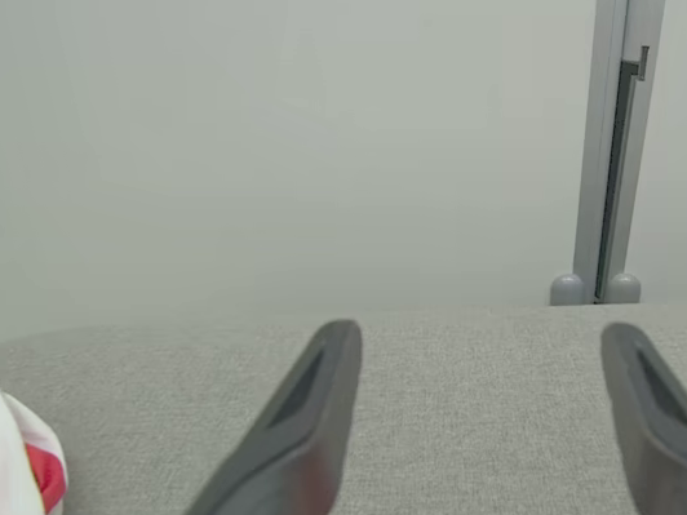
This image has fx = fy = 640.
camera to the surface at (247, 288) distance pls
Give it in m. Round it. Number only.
0.80

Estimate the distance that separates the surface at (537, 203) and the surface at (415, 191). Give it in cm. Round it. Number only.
14

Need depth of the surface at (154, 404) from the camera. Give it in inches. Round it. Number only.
15

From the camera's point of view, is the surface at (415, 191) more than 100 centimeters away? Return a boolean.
False

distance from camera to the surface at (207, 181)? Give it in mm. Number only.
752

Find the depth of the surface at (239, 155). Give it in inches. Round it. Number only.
29

